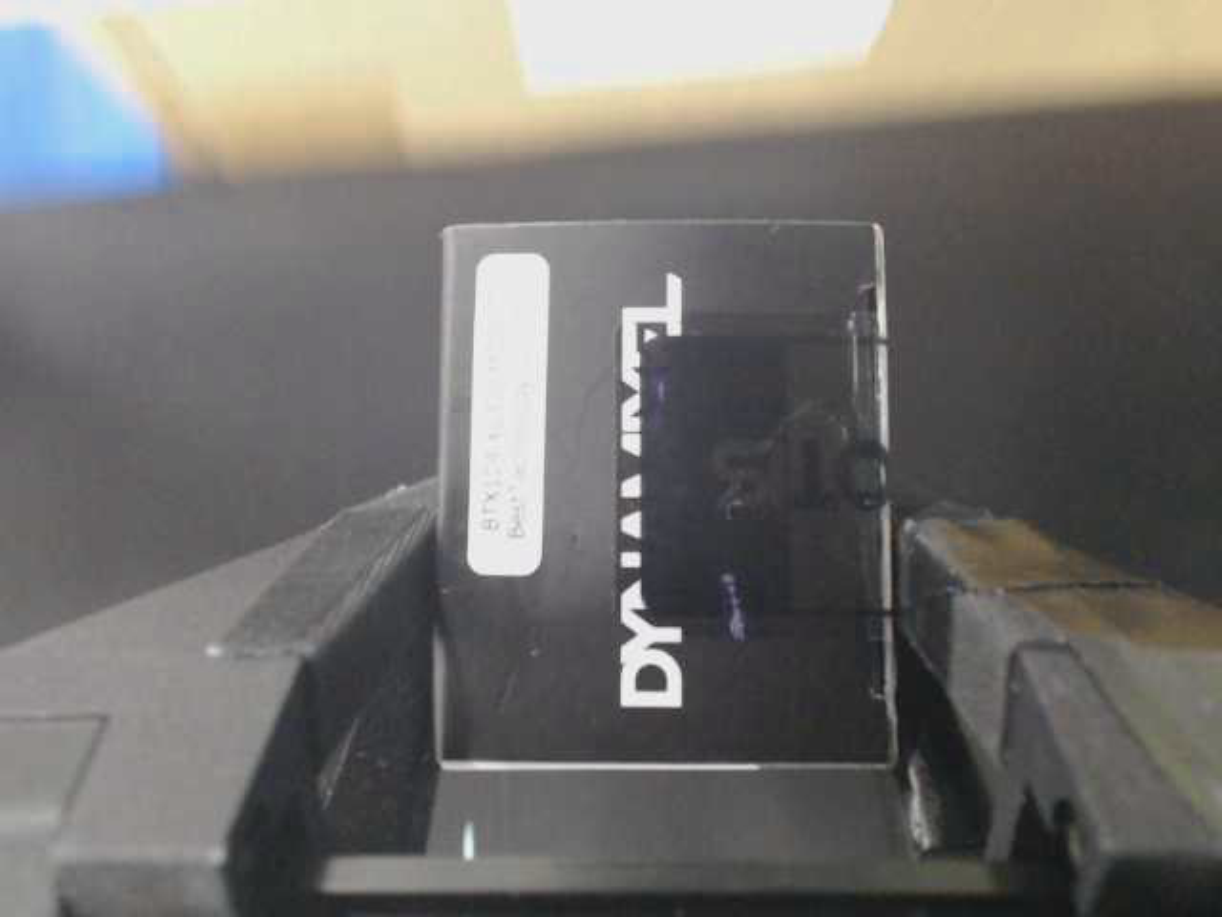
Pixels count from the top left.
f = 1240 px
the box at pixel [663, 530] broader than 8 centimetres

No

